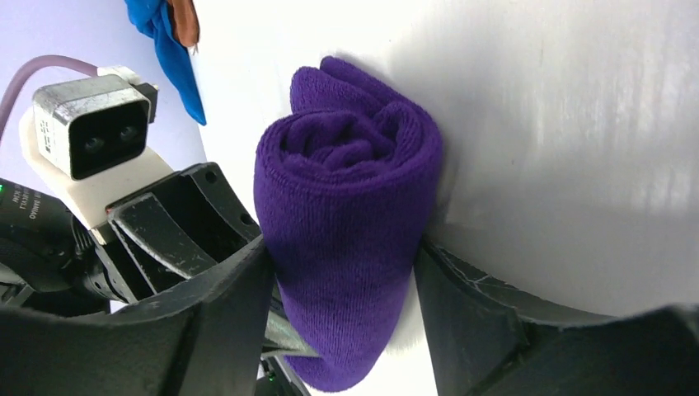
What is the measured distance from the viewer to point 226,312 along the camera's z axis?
0.283 ft

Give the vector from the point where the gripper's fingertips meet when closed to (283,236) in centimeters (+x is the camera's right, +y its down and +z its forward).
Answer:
(-1.9, -0.5, -3.4)

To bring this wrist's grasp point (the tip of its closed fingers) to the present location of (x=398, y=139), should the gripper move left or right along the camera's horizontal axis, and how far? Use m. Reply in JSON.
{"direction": "right", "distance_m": 0.018}

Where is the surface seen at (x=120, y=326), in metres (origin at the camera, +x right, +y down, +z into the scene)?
(-0.030, 0.017, 0.047)

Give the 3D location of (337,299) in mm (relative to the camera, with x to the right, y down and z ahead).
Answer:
(-4, 36, 128)

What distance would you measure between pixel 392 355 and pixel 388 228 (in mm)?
120

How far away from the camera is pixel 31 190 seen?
0.213 m

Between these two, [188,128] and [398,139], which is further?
[188,128]

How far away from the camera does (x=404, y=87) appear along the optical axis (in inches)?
5.33

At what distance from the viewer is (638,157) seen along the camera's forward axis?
7.5cm

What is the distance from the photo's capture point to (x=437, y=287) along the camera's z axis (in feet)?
0.353

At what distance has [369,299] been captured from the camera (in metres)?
0.131

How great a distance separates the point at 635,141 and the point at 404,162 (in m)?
0.056

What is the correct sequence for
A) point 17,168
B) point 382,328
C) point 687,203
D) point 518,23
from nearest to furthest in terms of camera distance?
point 687,203 → point 518,23 → point 382,328 → point 17,168

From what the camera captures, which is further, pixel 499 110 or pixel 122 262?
pixel 122 262

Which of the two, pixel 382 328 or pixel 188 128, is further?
pixel 188 128

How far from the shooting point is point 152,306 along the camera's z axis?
0.075m

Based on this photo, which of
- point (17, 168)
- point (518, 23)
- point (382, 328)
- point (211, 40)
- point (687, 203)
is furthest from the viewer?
point (17, 168)

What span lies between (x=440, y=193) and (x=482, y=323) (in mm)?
66

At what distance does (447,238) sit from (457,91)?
5.4 cm

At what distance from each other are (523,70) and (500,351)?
0.230ft

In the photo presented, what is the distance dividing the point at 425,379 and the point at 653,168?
142 mm

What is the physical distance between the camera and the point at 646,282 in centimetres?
8.0

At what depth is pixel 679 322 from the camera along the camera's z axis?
3.3cm

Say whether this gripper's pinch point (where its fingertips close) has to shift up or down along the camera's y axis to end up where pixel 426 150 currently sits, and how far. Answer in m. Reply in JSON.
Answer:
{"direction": "up", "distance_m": 0.032}

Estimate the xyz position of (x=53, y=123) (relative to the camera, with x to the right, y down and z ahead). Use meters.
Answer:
(-0.133, -0.034, 0.160)

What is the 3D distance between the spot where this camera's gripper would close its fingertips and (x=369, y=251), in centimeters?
3.5
